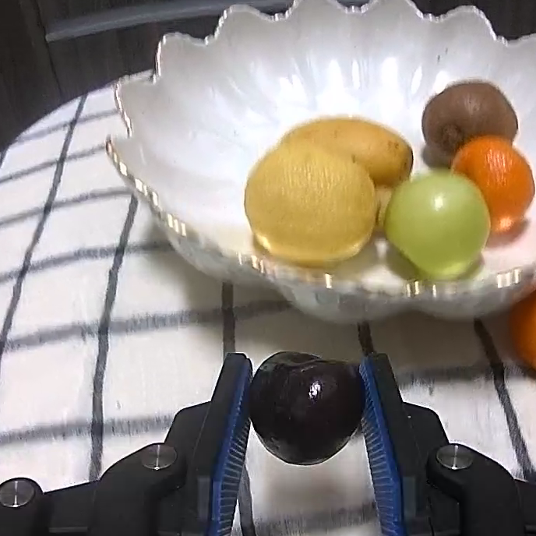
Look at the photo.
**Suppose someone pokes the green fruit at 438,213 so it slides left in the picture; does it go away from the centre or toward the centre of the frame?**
Toward the centre.

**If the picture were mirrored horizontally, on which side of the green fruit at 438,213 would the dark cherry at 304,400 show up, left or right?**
Right.

